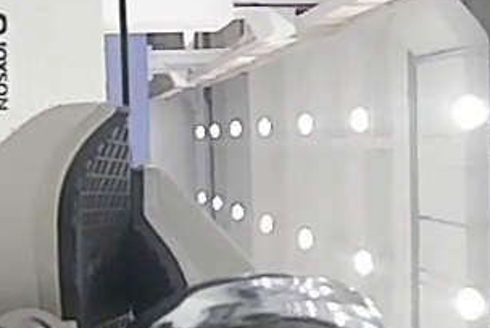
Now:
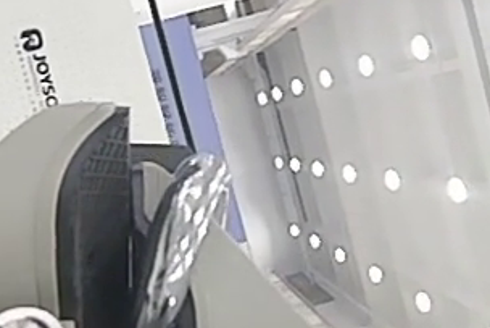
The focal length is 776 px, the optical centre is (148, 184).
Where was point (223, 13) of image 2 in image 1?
[181, 41]
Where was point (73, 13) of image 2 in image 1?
[42, 7]
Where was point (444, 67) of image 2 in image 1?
[377, 143]
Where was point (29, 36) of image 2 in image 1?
out of view
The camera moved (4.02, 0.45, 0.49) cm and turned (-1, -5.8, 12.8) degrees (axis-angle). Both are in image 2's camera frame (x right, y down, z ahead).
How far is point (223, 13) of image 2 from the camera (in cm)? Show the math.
In image 1: (181, 41)
Lens distortion: small
Corrected for the turn = (181, 41) rotated by (1, 5.8, -12.8) degrees = (225, 13)
Parallax in x = 225 - 223 = 2 px, too small to triangulate
Depth ~ 759.5 cm
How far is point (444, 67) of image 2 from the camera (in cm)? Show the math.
In image 1: (377, 143)
Lens distortion: small
Corrected for the turn = (377, 143) rotated by (1, 5.8, -12.8) degrees = (448, 67)
Parallax in x = 448 - 444 = 4 px, too small to triangulate
Depth ~ 628.5 cm
